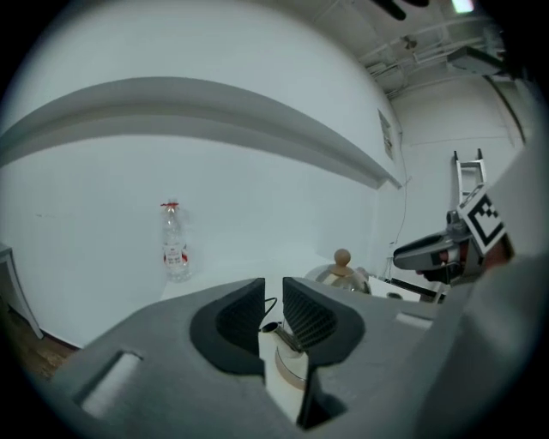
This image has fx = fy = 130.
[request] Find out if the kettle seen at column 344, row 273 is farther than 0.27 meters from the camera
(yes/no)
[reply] no
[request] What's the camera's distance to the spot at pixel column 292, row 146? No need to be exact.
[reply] 64 centimeters
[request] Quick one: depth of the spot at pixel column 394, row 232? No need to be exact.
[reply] 114 centimeters
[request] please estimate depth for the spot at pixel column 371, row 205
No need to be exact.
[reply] 115 centimeters
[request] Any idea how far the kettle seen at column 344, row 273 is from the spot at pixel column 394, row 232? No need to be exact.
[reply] 158 centimeters
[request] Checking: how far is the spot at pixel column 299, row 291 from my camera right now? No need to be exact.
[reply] 9 centimeters
